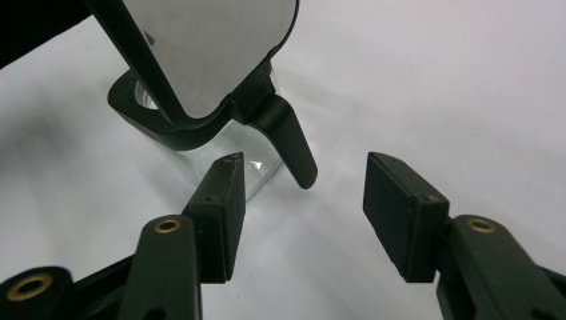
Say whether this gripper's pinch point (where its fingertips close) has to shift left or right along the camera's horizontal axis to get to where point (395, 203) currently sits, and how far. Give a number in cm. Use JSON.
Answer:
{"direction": "right", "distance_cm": 2.2}

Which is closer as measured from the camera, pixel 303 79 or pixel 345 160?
pixel 345 160

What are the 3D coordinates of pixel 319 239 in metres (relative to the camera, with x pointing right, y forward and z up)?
(0.021, 0.166, -0.046)

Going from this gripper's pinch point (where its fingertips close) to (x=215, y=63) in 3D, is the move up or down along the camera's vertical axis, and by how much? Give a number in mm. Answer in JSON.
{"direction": "up", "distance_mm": 38}

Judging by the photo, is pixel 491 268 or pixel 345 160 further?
pixel 345 160

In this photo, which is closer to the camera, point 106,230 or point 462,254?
point 462,254

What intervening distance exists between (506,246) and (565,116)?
17.0 centimetres

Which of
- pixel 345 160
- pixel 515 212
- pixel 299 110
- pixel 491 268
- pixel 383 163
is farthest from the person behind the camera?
pixel 299 110

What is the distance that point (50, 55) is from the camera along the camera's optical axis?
0.399 m

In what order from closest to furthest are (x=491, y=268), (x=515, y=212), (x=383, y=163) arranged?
(x=491, y=268) < (x=383, y=163) < (x=515, y=212)

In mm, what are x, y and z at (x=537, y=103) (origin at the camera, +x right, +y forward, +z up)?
(160, 180, 35)

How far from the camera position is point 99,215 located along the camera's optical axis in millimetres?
215

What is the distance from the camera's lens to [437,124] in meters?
0.189

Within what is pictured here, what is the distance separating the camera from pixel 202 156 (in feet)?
0.733

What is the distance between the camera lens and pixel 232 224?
0.078m

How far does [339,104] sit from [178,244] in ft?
0.598

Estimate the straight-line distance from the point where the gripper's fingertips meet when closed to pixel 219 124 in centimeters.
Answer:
4.7

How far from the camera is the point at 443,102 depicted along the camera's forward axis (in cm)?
19.9

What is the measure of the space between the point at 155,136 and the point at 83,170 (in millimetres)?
165

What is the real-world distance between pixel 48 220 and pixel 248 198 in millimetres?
165

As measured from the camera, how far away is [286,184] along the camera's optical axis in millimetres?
192

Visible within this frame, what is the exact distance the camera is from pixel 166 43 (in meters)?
0.074

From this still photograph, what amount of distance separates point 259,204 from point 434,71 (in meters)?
0.163

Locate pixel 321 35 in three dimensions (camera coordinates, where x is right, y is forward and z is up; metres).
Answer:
(0.037, 0.276, 0.119)

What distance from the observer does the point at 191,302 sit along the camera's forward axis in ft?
0.157

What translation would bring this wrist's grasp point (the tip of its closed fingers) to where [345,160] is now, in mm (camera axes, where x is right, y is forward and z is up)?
(32, 79, 6)

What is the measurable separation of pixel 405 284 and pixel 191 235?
121 mm
